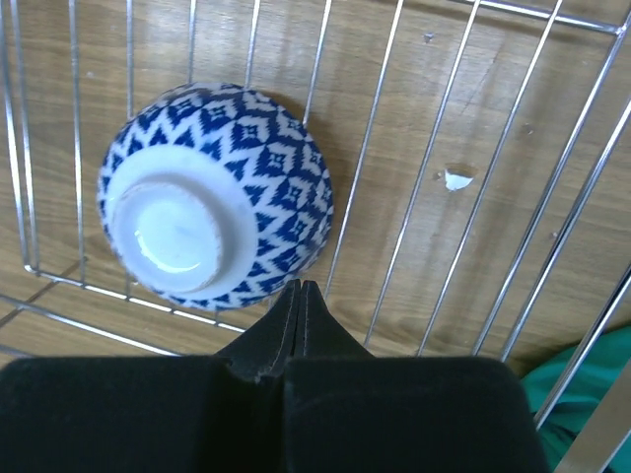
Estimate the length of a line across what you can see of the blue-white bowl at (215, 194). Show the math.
Physical size ~ 10.0 cm
Opposite edges: (124, 264), (305, 129)
Apparent size = sqrt((305 - 124)**2 + (264 - 129)**2) = 226 px
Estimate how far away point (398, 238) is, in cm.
21.6
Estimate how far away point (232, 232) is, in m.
0.153
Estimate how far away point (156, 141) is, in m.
0.153
